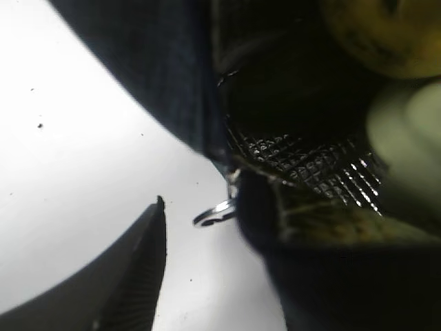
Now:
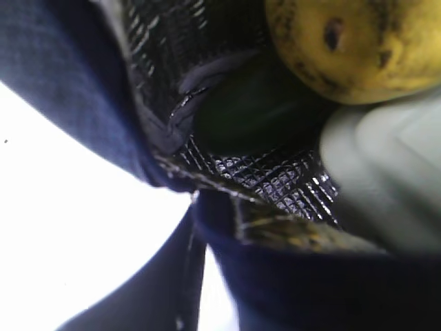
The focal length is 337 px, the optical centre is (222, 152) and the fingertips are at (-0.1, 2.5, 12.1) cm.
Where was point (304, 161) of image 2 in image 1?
[342, 145]
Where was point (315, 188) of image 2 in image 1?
[354, 174]
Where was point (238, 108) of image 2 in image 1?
[275, 88]
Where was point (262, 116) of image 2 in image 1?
[301, 96]
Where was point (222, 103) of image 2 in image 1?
[258, 83]
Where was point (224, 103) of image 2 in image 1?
[261, 83]
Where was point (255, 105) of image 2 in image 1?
[293, 85]
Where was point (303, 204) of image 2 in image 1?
[340, 190]
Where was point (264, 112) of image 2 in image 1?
[304, 92]
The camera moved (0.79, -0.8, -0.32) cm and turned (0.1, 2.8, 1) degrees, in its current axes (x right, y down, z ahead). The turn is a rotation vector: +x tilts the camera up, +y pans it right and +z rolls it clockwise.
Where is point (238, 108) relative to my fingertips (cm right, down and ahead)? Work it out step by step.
In image 1: (275, 88)
Lens distortion: small
Corrected for the turn = (275, 88) rotated by (-0.1, -2.8, -1) degrees = (257, 88)
Shift in y = 88 - 108 = -20 px
Pixels from centre = 88 - 152 = -64 px
Depth = (focal length * move down - pixels from centre * move ahead) / shift = (337 * (-0.8) - (-64) * (-0.32)) / (-20) = (-269.6 - 20.48) / (-20) = -290.08 / (-20) = 14.5 cm
Right of the camera = (x - centre x) * depth / focal length = (238 - 222) * 14.5 / 337 = 0.7 cm
Down from the camera = (y - centre y) * depth / focal length = (108 - 152) * 14.5 / 337 = -1.9 cm
Offset = (right, down, depth) - fingertips = (0.7, -1.9, 14.5) - (-0.1, 2.5, 12.1) = (0.8, -4.4, 2.4) cm
Between the fingers? no
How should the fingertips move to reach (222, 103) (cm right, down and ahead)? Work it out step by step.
In image 1: (258, 83)
Lens distortion: small
Corrected for the turn = (258, 83) rotated by (-0.1, -2.8, -1) degrees = (240, 83)
Shift in y = 83 - 103 = -20 px
Pixels from centre = 83 - 152 = -69 px
Depth = (focal length * move down - pixels from centre * move ahead) / shift = (337 * (-0.8) - (-69) * (-0.32)) / (-20) = (-269.6 - 22.08) / (-20) = -291.68 / (-20) = 14.6 cm
Right of the camera = (x - centre x) * depth / focal length = (222 - 222) * 14.6 / 337 = 0.0 cm
Down from the camera = (y - centre y) * depth / focal length = (103 - 152) * 14.6 / 337 = -2.1 cm
Offset = (right, down, depth) - fingertips = (0.0, -2.1, 14.6) - (-0.1, 2.5, 12.1) = (0.1, -4.6, 2.5) cm
Between the fingers? no
